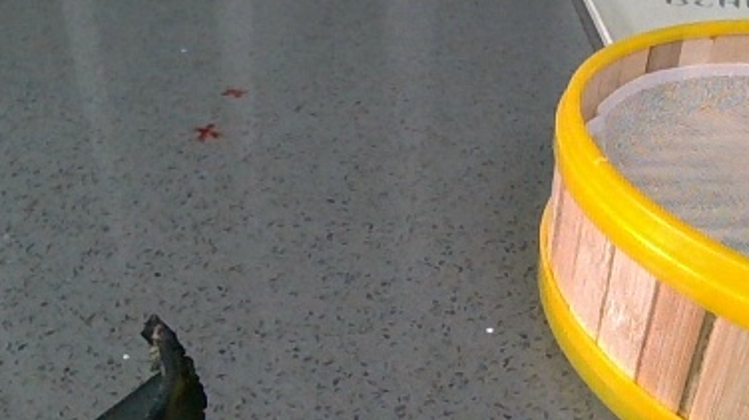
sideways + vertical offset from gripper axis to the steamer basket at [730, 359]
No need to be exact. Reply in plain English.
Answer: Move the gripper 0.06 m to the right and 0.06 m down.
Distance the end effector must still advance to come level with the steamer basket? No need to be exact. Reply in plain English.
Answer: About 0.07 m, forward only.
